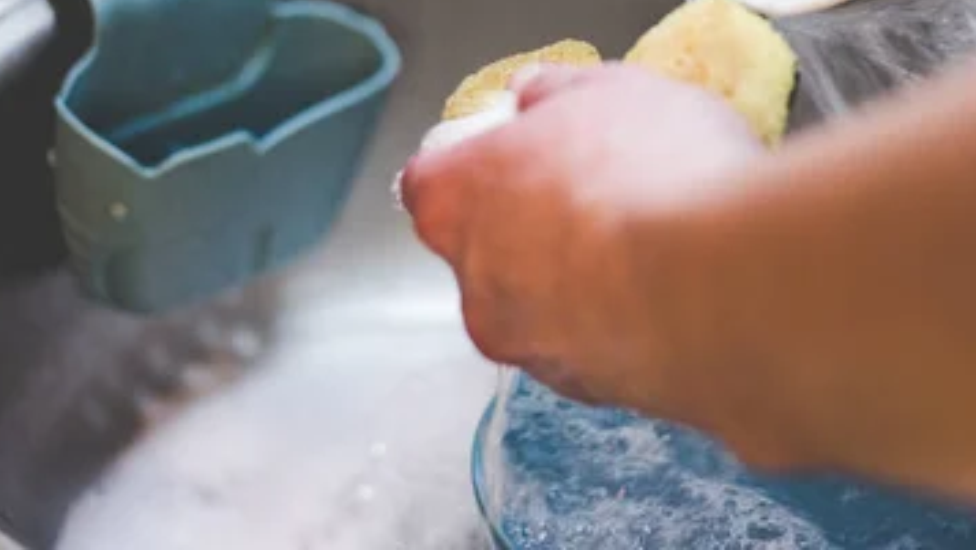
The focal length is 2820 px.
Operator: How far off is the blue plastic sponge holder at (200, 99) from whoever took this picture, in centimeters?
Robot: Measured from the camera, the blue plastic sponge holder at (200, 99) is 88.6 cm away.
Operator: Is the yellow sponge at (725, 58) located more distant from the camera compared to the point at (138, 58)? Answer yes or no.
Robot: no
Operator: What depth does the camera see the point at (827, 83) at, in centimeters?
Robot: From the lens, the point at (827, 83) is about 74.8 cm away.
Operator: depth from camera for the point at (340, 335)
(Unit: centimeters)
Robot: The point at (340, 335) sits 92.1 cm from the camera.
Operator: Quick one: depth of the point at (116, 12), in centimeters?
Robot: The image puts the point at (116, 12) at a depth of 84.3 cm.
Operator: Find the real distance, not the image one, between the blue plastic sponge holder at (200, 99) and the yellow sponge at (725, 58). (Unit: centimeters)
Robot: Measured in 3D, the distance from the blue plastic sponge holder at (200, 99) to the yellow sponge at (725, 58) is 30.9 cm.
